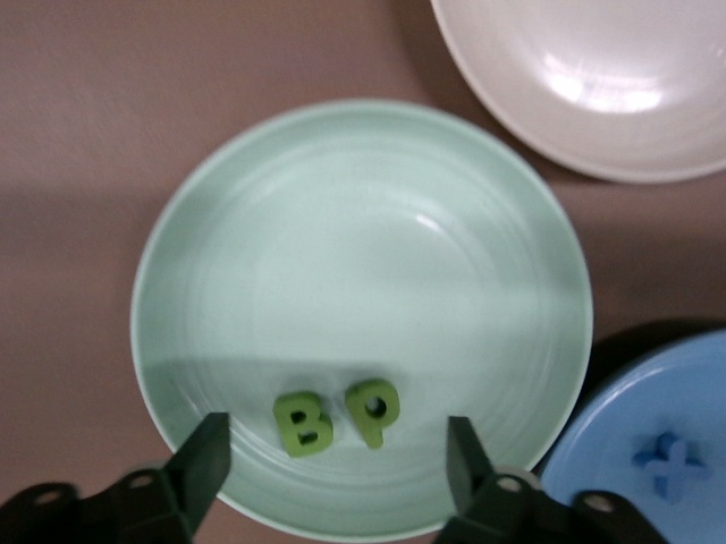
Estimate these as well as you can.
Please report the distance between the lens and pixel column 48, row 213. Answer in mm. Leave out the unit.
195

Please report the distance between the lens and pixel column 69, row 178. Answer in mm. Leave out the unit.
193

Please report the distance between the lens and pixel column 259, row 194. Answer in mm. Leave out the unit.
189

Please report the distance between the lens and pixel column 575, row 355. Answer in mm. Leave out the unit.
194

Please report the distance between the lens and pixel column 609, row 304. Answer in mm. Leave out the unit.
219

